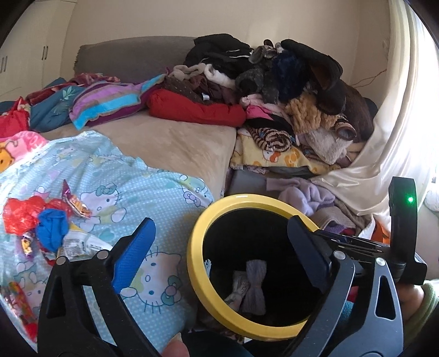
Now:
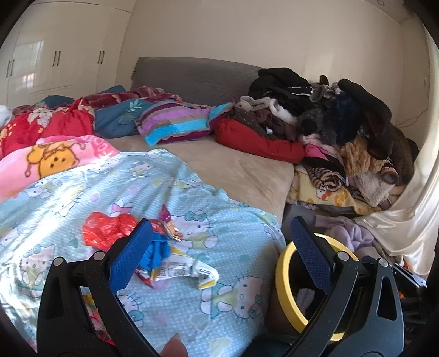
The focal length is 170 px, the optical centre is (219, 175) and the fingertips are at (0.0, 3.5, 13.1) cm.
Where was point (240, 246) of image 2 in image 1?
[149, 217]
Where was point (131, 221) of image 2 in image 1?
[36, 201]
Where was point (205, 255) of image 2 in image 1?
[110, 231]
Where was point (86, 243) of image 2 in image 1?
[6, 231]
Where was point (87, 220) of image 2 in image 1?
[4, 207]
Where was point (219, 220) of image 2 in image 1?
[130, 190]
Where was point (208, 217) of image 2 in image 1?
[118, 188]
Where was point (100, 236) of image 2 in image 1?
[13, 221]
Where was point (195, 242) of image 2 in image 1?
[102, 218]
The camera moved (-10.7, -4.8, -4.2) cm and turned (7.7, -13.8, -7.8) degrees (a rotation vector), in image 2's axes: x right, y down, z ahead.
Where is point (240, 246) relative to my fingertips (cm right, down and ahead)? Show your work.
Match in image 1: (149, 217)
Lens distortion: too large to triangulate
Estimated depth ≈ 32.0 cm
Right of the camera ≈ 4.2 cm
Down from the camera ≈ 14.5 cm
Offset = (right, down, depth) - fingertips = (4.2, 14.5, 32.0) - (0.0, 3.5, 13.1) = (4.2, 11.0, 18.9) cm
Would closing now pinch that exact spot? no
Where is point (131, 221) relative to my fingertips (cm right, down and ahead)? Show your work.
Match in image 1: (36, 201)
Lens distortion: too large to triangulate
Estimated depth ≈ 24.9 cm
Right of the camera ≈ -14.8 cm
Down from the camera ≈ 7.7 cm
Offset = (right, down, depth) - fingertips = (-14.8, 7.7, 24.9) - (0.0, 3.5, 13.1) = (-14.8, 4.2, 11.8) cm
Would closing now pinch that exact spot? no
